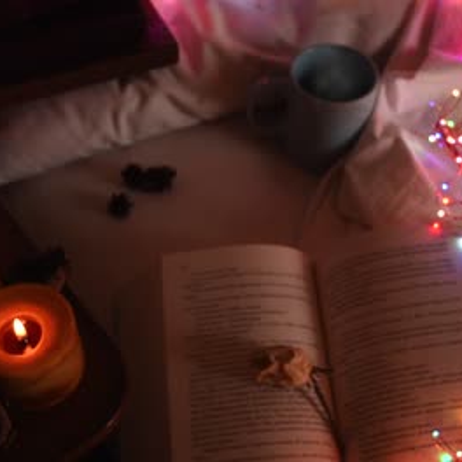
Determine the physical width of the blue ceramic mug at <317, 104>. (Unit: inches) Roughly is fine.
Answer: Roughly 3 inches.
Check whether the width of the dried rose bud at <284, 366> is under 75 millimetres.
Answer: Yes.
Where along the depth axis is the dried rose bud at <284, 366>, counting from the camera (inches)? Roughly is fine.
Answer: Roughly 39 inches.
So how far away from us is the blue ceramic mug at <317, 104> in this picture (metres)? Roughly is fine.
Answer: Roughly 1.08 metres.
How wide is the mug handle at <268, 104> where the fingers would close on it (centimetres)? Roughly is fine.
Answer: Roughly 4 centimetres.
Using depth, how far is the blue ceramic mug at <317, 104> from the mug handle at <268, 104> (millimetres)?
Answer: Roughly 79 millimetres.
